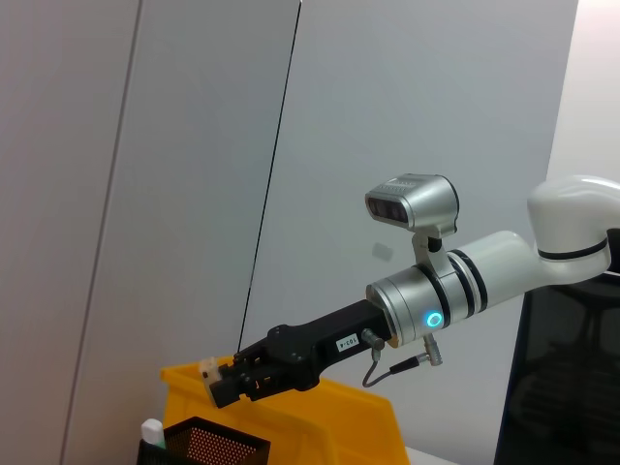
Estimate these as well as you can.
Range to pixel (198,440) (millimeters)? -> 477 mm.
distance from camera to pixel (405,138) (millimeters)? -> 861 mm.
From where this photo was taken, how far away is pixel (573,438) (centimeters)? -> 195.7 cm.
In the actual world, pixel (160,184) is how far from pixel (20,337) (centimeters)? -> 21.3 cm.
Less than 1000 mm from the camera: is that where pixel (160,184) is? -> Yes.
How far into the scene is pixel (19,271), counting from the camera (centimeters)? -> 46.0 cm.
